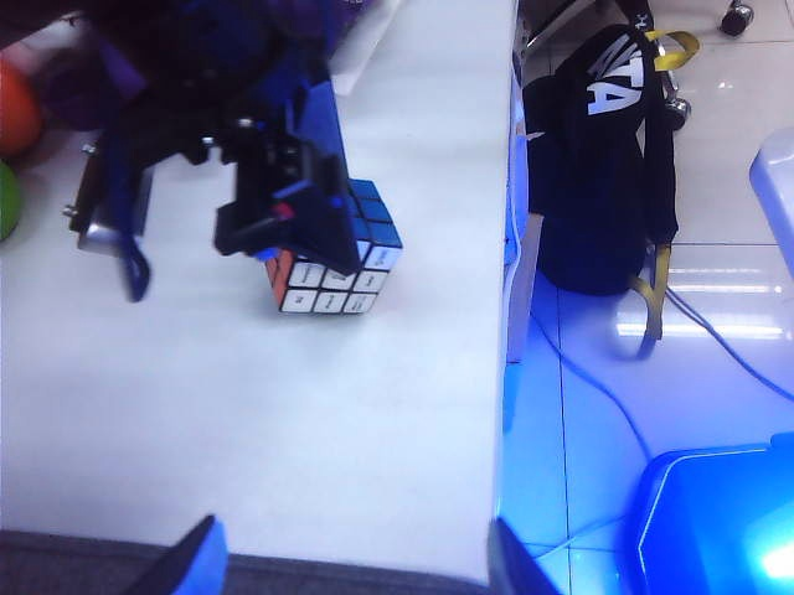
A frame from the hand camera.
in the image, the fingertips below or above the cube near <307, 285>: Below.
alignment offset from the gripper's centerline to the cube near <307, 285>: Left: 5cm, then down: 6cm.
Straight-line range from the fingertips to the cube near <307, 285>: 22cm.
